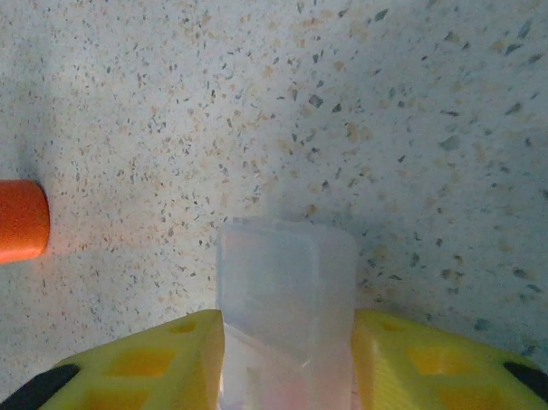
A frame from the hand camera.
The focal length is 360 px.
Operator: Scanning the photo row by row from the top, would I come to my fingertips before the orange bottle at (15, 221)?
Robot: no
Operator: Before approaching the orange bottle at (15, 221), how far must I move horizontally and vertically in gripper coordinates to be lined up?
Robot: 157 millimetres to the left; 31 millimetres down
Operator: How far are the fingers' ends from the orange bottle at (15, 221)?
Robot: roughly 193 millimetres
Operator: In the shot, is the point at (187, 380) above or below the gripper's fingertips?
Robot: below
